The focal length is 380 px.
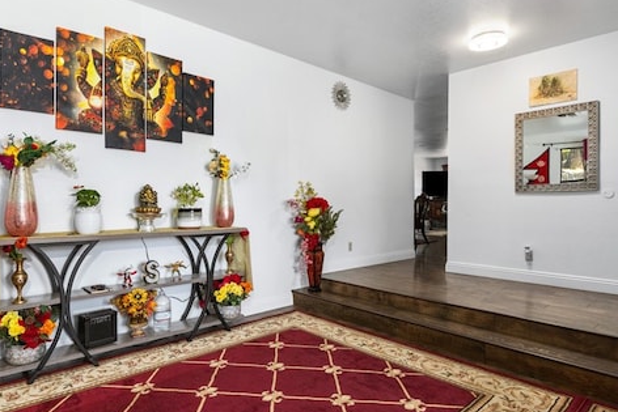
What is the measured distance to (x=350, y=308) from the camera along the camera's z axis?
3.69 metres

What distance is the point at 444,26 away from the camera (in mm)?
3518

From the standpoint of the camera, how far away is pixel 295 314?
3.92 metres

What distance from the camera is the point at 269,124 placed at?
406 centimetres

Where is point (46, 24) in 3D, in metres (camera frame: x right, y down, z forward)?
(-1.86, -1.29, 2.55)

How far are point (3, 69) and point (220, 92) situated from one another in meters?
1.72

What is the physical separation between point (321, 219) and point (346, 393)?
2.10m

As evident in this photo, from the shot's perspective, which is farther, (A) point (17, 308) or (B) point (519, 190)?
(B) point (519, 190)

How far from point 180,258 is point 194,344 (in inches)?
29.4

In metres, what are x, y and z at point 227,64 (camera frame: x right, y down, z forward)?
(-0.81, -1.39, 3.66)

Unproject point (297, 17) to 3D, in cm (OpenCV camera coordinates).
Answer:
(-11, -165, 331)

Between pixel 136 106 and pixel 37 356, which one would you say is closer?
pixel 37 356

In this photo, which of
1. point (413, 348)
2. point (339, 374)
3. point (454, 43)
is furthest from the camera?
point (454, 43)

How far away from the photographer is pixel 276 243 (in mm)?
4162

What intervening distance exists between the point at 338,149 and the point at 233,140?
1607mm

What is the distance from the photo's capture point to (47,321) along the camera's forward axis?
2380 mm

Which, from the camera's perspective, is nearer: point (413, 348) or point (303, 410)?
point (303, 410)

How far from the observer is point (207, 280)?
323 cm

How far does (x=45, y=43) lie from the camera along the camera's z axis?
2.54 meters

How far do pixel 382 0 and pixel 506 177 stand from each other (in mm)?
2517

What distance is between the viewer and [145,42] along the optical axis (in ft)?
10.1

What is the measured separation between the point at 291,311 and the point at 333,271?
93cm

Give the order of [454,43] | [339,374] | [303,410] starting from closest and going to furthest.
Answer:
[303,410] → [339,374] → [454,43]
